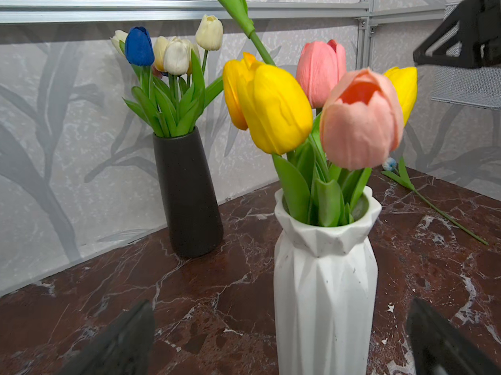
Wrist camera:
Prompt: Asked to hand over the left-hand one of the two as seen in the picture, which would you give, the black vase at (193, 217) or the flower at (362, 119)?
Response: The black vase.

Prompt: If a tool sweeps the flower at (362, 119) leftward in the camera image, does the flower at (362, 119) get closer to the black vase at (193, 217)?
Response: Yes.

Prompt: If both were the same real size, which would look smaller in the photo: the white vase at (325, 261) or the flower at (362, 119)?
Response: The white vase.

